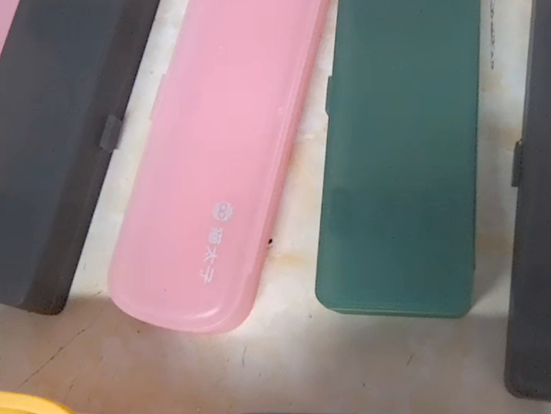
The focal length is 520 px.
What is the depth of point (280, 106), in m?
0.27
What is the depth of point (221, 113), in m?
0.28
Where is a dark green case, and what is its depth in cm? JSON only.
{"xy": [400, 99], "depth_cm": 25.0}
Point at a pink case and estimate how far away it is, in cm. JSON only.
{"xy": [224, 123], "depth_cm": 27.4}
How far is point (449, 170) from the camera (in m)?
0.24
